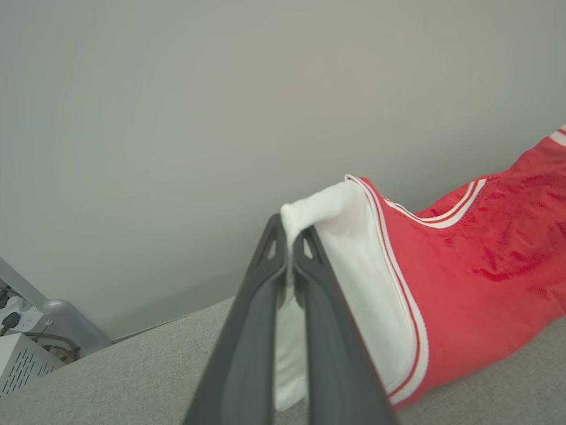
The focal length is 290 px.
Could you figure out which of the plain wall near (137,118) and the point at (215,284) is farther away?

The point at (215,284)

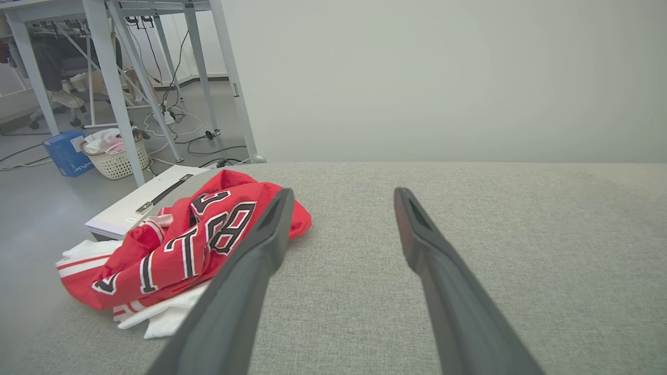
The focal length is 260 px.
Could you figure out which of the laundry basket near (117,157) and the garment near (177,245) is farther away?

The laundry basket

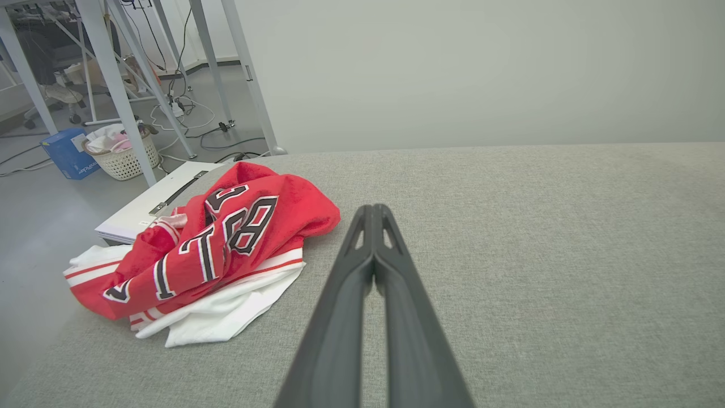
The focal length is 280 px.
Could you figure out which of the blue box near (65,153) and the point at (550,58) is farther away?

The blue box near (65,153)

